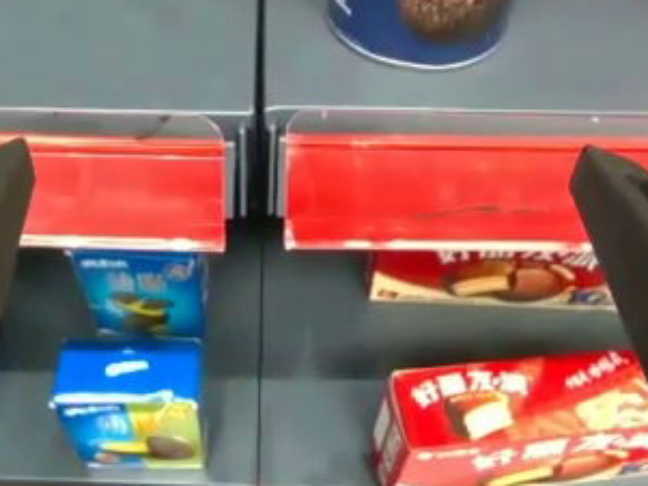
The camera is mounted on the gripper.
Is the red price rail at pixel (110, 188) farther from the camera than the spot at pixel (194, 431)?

no

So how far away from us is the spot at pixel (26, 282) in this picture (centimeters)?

60.9 centimeters

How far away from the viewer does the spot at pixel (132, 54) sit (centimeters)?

24.2 centimeters

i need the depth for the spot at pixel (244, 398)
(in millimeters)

580 millimeters

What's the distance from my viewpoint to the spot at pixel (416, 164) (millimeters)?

234 millimeters

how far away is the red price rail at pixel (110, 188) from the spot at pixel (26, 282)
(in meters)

0.429 meters

